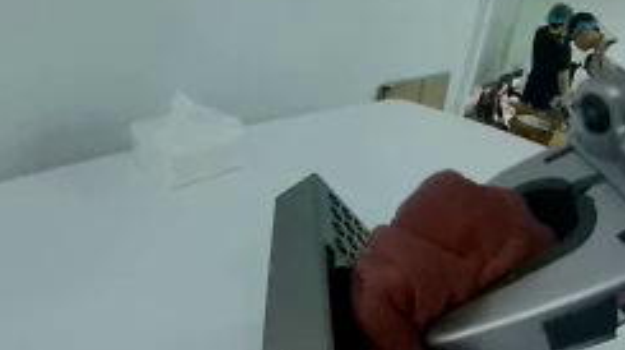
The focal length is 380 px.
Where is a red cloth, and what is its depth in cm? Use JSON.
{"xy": [457, 233], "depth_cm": 13.7}
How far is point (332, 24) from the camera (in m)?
0.812
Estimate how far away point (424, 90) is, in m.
1.393
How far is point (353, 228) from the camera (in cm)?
16.1
